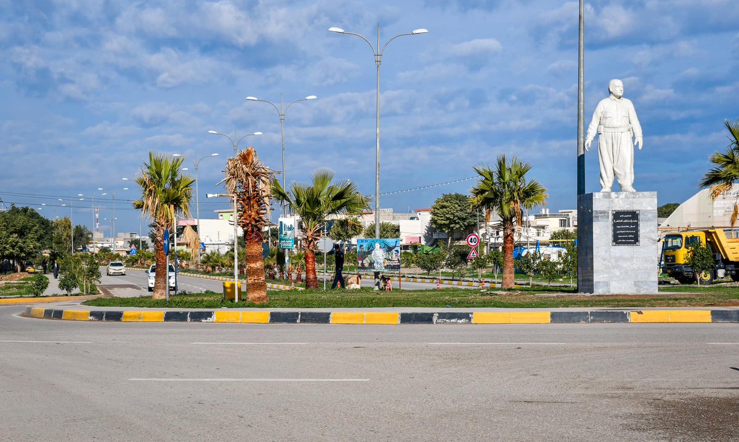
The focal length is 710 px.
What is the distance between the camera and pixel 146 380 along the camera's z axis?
8.68m

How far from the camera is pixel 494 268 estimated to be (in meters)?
45.1

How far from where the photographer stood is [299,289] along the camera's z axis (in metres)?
30.0

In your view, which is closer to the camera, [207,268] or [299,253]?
[299,253]

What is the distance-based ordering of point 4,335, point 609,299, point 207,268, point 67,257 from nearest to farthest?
point 4,335
point 609,299
point 67,257
point 207,268

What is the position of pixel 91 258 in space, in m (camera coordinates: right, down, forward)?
(-12.25, 1.67, 31.14)

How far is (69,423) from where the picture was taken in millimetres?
6504

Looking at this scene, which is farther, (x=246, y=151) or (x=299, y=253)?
(x=299, y=253)

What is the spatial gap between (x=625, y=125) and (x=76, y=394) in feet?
55.5

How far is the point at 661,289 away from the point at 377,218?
12.2m

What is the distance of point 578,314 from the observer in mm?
15883

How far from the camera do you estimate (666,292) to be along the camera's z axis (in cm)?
2091

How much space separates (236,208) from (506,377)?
14067mm

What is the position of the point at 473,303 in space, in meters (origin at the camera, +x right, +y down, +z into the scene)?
(2.85, 2.26, 19.28)

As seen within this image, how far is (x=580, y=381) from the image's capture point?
326 inches

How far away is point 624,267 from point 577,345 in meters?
9.37

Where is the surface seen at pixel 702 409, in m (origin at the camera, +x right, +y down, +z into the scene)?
(3.19, 1.80, 6.76)

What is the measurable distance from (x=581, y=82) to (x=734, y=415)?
16.9m

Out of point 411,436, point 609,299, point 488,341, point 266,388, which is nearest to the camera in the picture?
point 411,436

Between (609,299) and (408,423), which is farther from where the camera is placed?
(609,299)

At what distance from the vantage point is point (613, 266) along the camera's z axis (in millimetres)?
19859

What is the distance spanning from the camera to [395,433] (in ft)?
19.6

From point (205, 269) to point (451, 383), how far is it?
197ft
